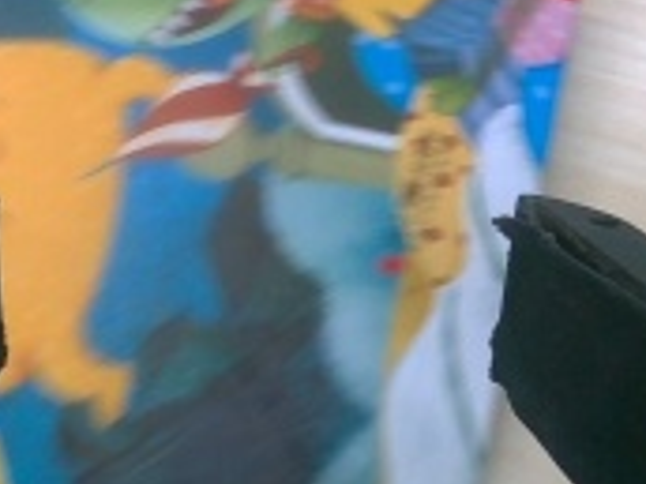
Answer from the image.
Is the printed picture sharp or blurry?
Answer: Blurry
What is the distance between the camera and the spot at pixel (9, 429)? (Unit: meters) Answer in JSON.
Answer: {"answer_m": 0.147}
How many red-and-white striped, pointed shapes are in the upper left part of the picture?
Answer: There is one red-and-white striped, pointed shape.
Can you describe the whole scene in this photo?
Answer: A colourful cartoon-style picture, with orange, blue, white and dark areas, fills most of the view. It seems to lie on a pale surface that shows along the right side. A dark gripper finger reaches in from the right edge.
